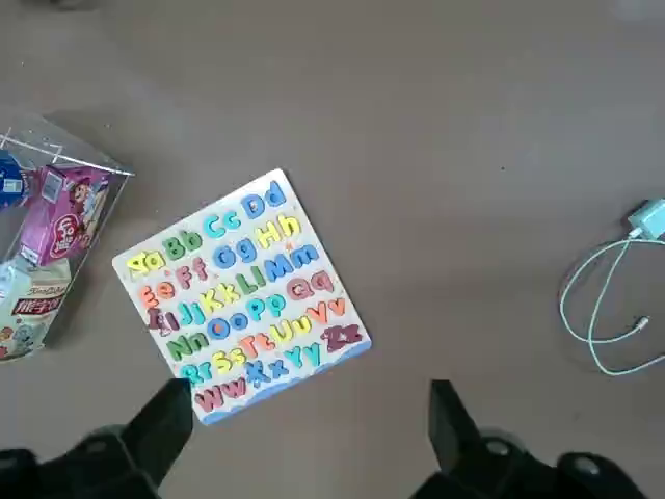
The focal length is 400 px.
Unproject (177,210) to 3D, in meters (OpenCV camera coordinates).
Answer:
(-0.235, -0.067, 0.601)

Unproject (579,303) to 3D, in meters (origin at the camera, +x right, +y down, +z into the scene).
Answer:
(0.366, 0.071, 0.598)

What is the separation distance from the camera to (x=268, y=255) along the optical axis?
1.971 feet

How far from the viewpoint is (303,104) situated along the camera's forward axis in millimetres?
579

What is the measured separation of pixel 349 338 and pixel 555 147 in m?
0.41

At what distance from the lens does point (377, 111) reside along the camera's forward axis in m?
0.58

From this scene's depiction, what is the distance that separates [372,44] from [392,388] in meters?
0.51

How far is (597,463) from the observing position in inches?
3.47

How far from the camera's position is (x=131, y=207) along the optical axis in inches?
23.75

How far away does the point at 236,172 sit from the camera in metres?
0.59

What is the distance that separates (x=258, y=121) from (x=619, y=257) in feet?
1.86

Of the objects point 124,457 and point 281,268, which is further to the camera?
point 281,268

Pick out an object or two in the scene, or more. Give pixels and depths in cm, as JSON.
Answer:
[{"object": "alphabet puzzle board", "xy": [242, 294], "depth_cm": 60.8}]

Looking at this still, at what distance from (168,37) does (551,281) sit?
0.66 m

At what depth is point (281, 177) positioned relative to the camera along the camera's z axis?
590 millimetres

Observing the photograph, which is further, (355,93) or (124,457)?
(355,93)

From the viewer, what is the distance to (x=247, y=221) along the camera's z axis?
1.960 ft
